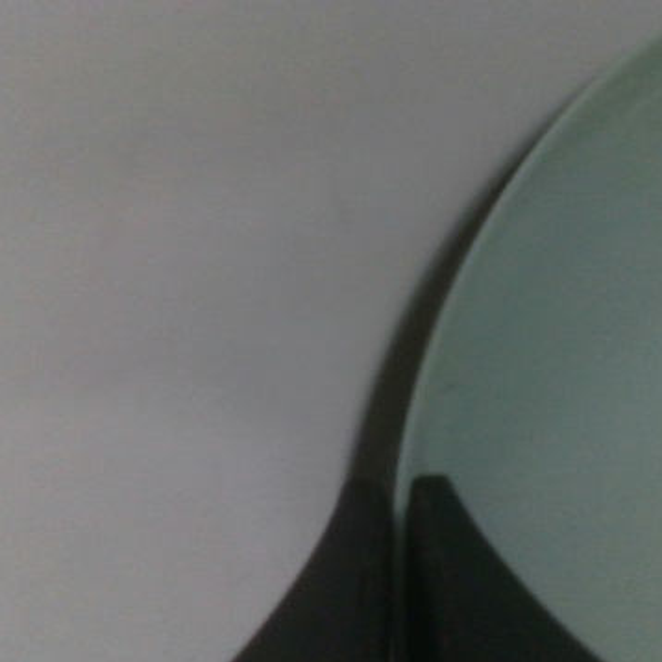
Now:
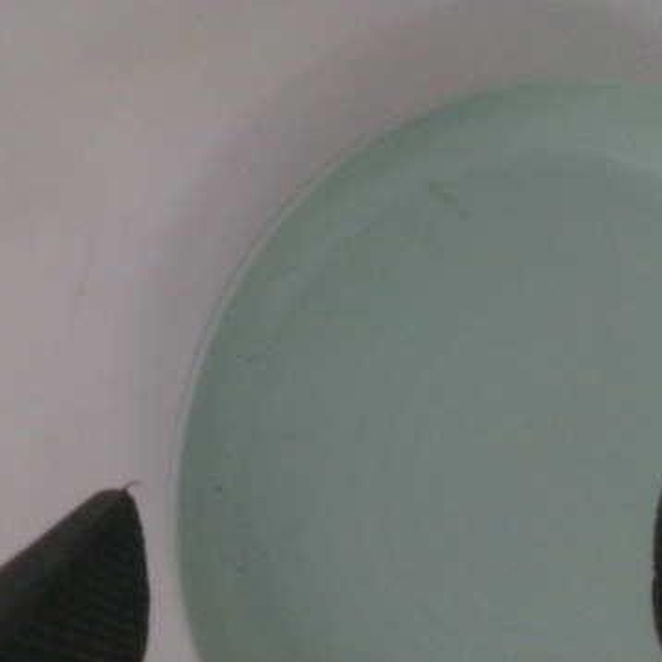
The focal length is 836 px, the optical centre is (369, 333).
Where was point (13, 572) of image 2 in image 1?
on the gripper
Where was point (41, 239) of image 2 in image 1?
[84, 155]
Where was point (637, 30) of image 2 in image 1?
out of view
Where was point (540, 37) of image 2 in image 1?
out of view
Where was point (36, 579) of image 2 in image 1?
on the gripper
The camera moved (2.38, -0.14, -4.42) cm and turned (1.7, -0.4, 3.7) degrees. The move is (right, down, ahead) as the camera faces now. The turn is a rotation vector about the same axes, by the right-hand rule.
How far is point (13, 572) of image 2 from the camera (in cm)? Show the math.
Same point in image 1: it moves with the camera, so can't triangulate
Depth ≈ 9.3 cm
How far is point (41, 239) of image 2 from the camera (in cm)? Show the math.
Same point in image 1: (84, 155)
Lens distortion: small
With the camera's turn undone = (84, 155) rotated by (-1.7, 0.4, -3.7) degrees = (82, 200)
Parallax in x = 82 - 41 = 41 px
Pixels from centre = 82 - 369 = -287 px
Depth = (focal length · move right - pixels from centre · move ahead) / parallax = (836 · 2.38 - (-287) · (-4.42)) / 41 = (1989.68 - 1268.54) / 41 = 721.14 / 41 = 17.6 cm
